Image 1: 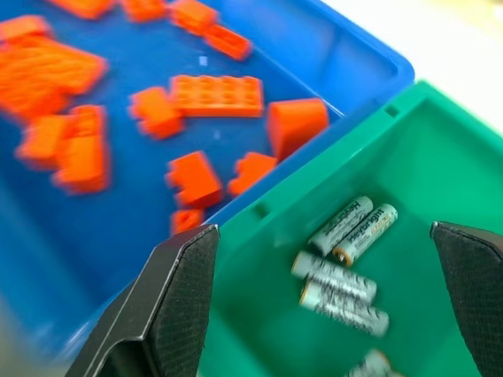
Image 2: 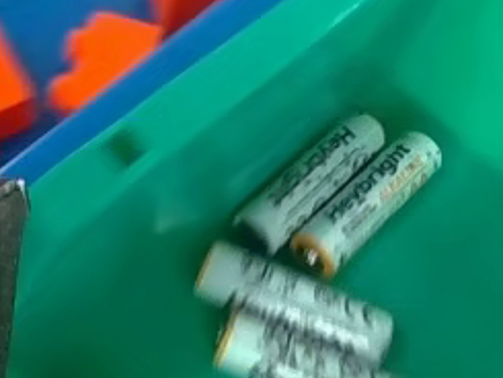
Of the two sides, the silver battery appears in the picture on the right.
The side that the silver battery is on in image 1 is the right.
